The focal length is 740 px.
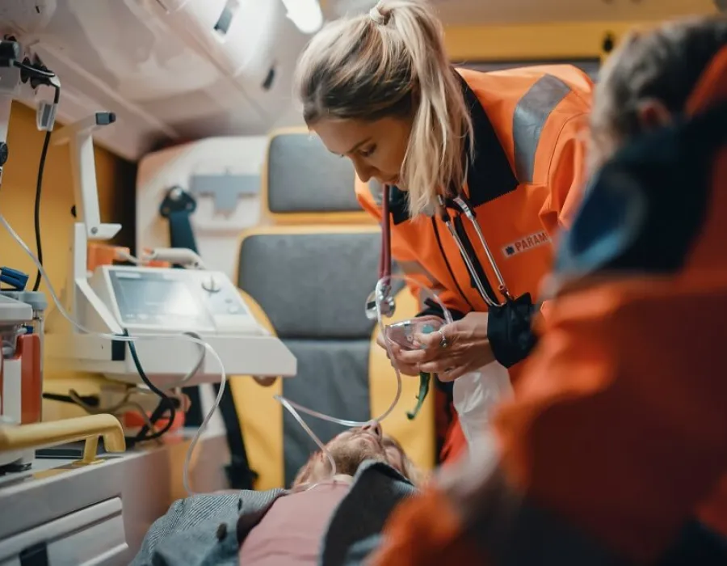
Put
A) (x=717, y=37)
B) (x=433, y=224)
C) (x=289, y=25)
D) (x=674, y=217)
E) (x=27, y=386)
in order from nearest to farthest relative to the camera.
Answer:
(x=674, y=217) < (x=717, y=37) < (x=27, y=386) < (x=433, y=224) < (x=289, y=25)

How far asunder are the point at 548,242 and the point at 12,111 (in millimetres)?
1141

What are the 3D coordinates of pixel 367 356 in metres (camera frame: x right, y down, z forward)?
(0.01, 0.22, 2.22)

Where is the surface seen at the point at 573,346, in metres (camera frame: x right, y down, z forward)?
(0.15, 0.04, 0.52)

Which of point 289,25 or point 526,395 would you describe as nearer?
point 526,395

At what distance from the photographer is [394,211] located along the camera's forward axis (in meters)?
1.62

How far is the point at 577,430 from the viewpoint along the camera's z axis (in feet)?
1.66

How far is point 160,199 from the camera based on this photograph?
2.38 metres

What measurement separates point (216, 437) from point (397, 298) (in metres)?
0.64

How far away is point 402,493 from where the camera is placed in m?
1.06

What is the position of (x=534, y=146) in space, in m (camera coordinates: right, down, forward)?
(0.31, -0.25, 1.34)

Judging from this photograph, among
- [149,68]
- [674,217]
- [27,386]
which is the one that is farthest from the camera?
[149,68]

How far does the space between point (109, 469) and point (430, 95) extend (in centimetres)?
88

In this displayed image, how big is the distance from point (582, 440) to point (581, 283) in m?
0.11

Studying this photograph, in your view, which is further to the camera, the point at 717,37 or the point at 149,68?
the point at 149,68

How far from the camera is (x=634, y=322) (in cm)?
50

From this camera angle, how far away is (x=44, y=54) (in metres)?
1.72

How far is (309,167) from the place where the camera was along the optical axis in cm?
231

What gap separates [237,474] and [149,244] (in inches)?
31.1

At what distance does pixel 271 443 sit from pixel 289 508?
1010mm

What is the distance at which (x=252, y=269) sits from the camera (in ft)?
7.48

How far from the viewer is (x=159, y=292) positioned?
1754 mm

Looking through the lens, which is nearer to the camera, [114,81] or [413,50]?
[413,50]
